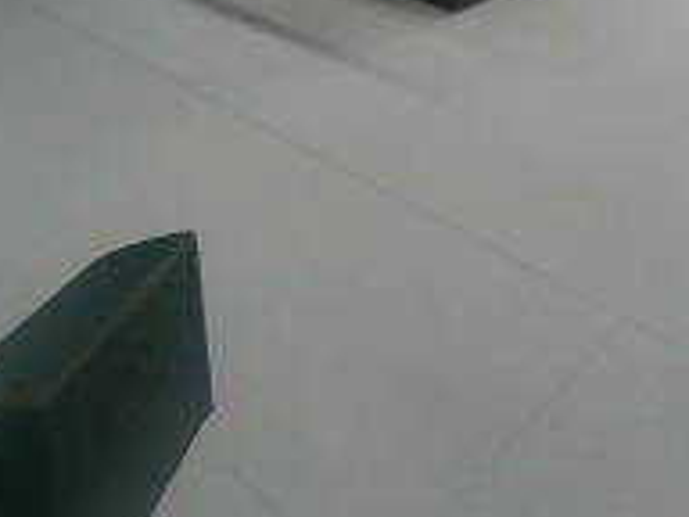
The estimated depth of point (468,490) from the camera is 0.158 m.
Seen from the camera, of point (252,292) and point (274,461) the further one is point (252,292).
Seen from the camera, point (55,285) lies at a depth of 0.209 m.
